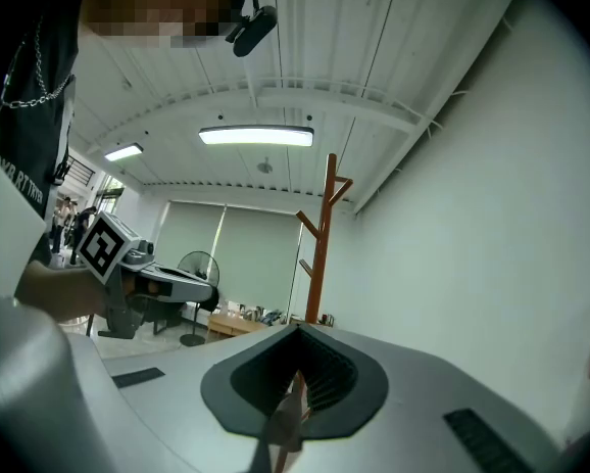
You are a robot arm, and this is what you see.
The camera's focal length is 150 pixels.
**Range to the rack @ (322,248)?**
0.414 metres

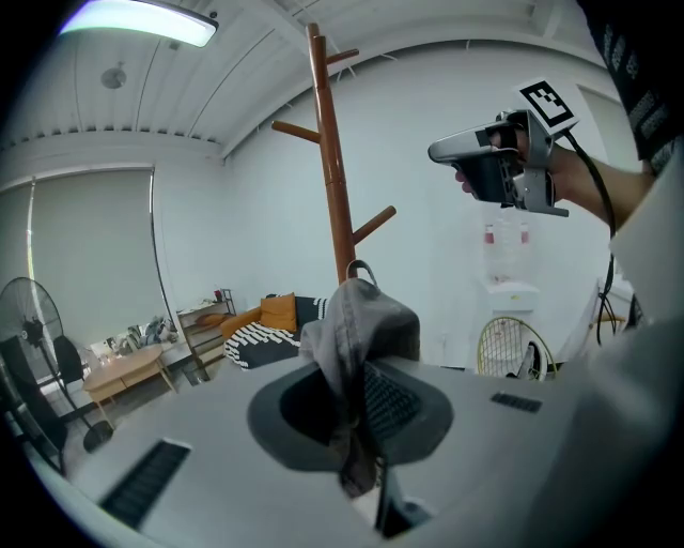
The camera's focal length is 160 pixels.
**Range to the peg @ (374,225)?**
0.254 metres

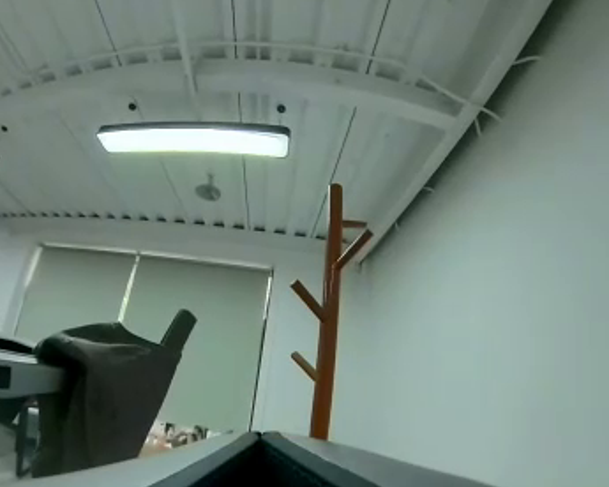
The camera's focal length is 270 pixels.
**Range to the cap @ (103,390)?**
0.160 metres

